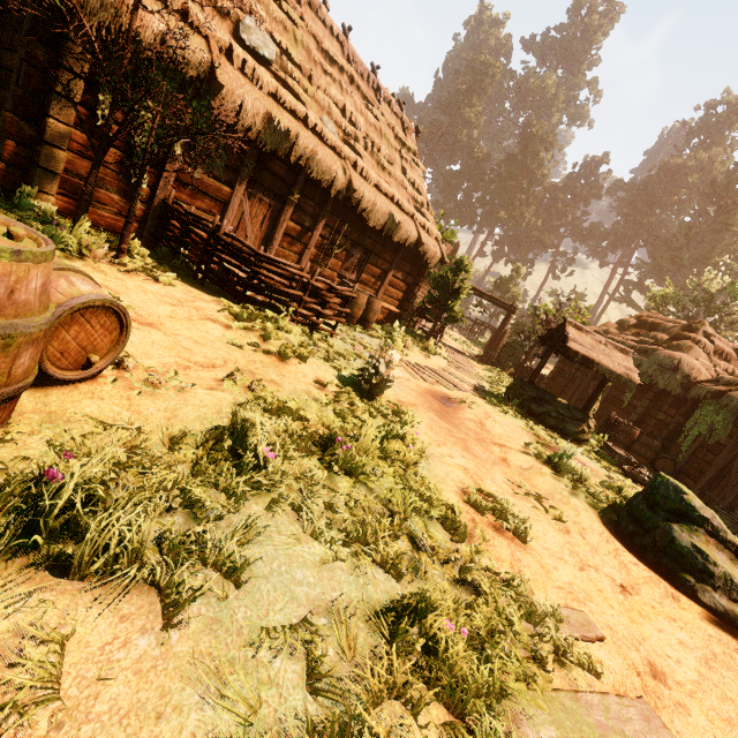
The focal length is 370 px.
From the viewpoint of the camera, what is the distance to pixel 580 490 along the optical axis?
18.9 ft

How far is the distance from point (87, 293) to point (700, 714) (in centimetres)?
552

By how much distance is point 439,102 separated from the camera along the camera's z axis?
60281 millimetres

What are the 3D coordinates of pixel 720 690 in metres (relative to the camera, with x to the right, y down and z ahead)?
(3.10, 2.83, 3.26)

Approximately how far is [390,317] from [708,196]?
59.4 metres

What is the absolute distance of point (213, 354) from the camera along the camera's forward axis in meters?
4.46

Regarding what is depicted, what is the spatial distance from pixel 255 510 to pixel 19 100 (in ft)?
24.3

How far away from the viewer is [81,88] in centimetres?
568

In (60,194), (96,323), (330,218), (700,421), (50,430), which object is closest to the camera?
(50,430)

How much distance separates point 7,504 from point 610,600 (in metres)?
4.84

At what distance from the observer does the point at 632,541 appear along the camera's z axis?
4883 mm

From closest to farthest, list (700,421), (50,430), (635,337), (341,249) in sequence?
(50,430) → (341,249) → (700,421) → (635,337)

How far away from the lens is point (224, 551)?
68.3 inches

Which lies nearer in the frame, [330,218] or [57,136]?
[57,136]

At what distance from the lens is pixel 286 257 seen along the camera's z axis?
1022 centimetres

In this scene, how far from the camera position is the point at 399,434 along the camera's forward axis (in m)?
3.92

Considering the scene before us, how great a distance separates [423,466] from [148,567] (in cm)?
322

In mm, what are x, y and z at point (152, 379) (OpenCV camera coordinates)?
(-1861, 94, 3176)

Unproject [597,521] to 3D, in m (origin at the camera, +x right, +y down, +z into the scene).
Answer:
(3.19, 2.13, 5.14)

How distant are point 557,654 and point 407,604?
1.22 metres

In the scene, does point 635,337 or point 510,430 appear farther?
point 635,337

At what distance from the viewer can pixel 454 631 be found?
6.96 feet

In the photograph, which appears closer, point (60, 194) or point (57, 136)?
point (57, 136)
